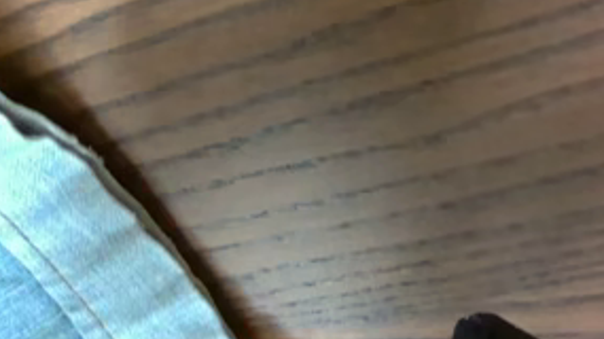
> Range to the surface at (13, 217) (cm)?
15.8 cm.
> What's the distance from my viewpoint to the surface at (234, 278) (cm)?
18.4 cm.
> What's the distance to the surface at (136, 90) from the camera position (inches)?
6.3 in.
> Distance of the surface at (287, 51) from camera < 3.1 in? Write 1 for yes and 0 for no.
0
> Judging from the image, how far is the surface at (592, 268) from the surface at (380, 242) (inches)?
1.9 in.
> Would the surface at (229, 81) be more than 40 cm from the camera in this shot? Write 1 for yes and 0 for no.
0
